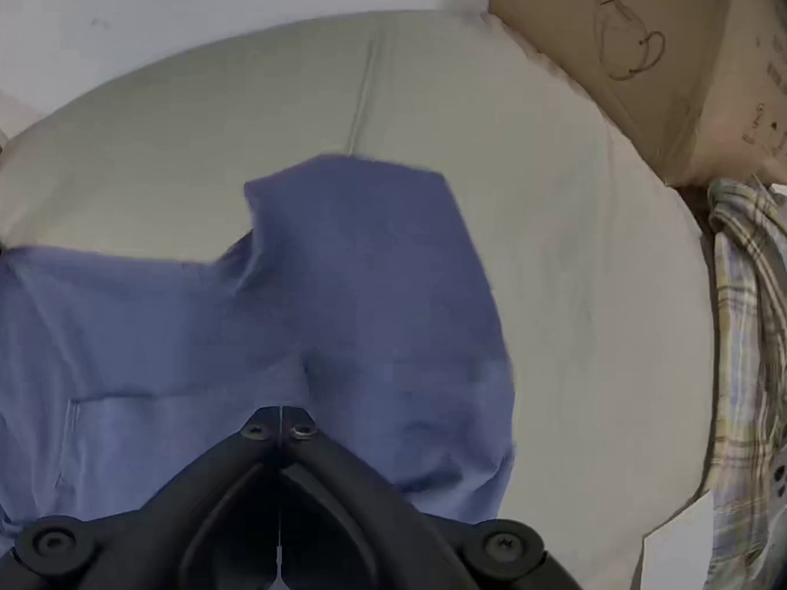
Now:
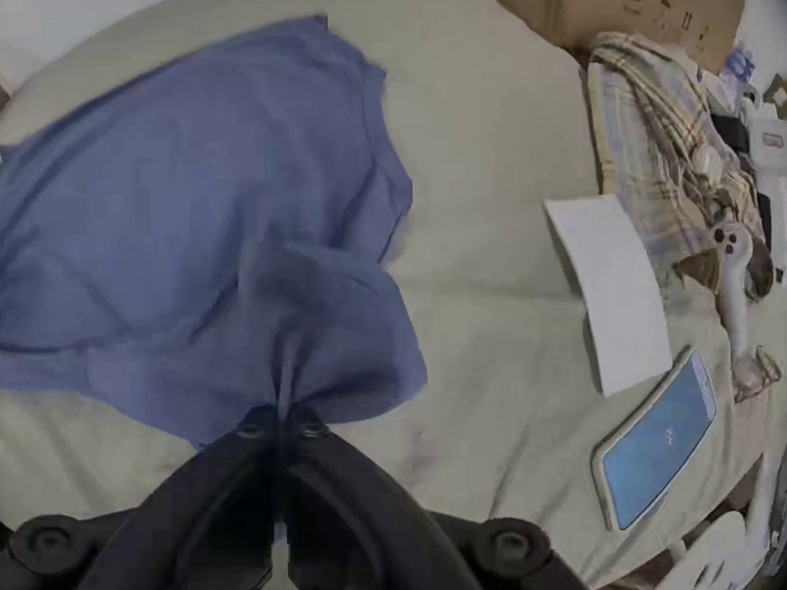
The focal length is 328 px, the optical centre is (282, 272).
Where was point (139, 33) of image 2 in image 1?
[130, 103]
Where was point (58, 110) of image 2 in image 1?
[25, 209]
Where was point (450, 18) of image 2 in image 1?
[559, 142]
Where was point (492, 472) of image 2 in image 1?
out of view
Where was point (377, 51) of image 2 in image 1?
[477, 223]
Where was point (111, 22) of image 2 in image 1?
[109, 75]
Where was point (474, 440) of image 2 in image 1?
out of view
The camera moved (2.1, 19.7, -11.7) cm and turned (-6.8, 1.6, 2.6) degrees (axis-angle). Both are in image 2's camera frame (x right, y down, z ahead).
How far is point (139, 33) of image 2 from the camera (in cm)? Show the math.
Same point in image 1: (130, 103)
Lens distortion: too large to triangulate
Depth: about 58.9 cm
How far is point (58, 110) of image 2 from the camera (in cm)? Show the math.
Same point in image 1: (25, 209)
Lens distortion: too large to triangulate
Depth: about 50.8 cm
